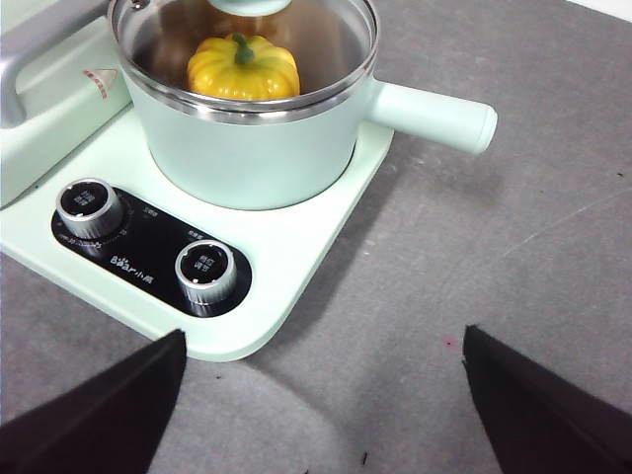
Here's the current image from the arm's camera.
In the wrist view, how should the gripper be shifted to sit in line with the steel handle at pixel 32,39 in centimeters? -> 17.3 left; 8.6 up
Forward gap along the approach axis between gripper tips and the steel handle at pixel 32,39 in centimeters? -> 18.4
